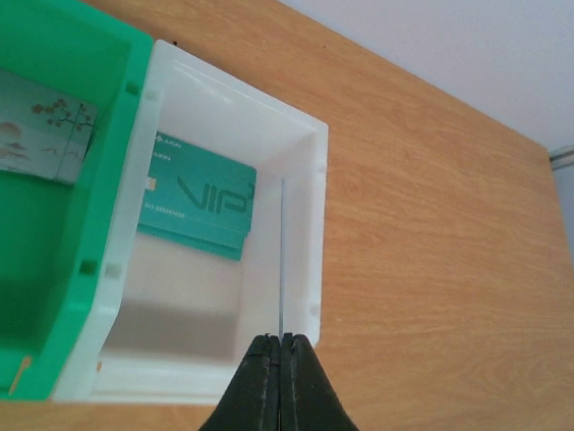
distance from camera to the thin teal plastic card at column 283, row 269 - 253 millimetres
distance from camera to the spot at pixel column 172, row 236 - 263 millimetres
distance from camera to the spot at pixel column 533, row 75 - 526 millimetres
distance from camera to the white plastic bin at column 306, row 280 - 231 millimetres
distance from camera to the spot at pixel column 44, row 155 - 222 millimetres
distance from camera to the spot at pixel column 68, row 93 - 238 millimetres
